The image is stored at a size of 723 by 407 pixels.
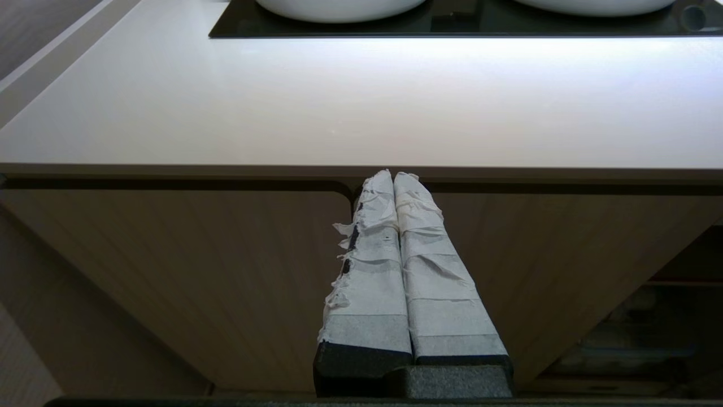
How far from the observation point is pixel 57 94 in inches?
18.26

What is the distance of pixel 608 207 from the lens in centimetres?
41.0

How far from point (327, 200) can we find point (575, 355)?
814mm

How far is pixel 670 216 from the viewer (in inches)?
16.42

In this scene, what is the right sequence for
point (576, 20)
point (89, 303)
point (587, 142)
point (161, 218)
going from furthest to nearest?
1. point (89, 303)
2. point (576, 20)
3. point (161, 218)
4. point (587, 142)

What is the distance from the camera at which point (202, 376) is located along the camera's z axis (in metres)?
0.964

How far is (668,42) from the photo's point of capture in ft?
1.632

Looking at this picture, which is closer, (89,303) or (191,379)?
(89,303)

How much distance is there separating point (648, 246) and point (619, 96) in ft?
0.626

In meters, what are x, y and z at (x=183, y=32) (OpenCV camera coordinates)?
(-0.273, -0.270, 0.555)

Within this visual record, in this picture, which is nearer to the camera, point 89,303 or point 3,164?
point 3,164

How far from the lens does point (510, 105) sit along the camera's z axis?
429mm

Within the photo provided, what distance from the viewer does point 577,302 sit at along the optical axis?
0.573 m

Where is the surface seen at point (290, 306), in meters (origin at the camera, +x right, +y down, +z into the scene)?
(-0.122, 0.165, 0.622)

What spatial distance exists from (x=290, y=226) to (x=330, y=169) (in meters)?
0.113

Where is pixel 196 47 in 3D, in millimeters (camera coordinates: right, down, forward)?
(-240, -234, 528)

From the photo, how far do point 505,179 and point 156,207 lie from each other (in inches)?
16.04

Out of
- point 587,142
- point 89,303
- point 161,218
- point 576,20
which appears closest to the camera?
point 587,142

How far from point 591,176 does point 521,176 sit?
71 millimetres

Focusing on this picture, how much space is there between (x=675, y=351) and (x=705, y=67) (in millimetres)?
728

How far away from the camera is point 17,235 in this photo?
0.503 metres

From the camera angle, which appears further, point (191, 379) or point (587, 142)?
point (191, 379)

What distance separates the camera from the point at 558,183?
0.399 m
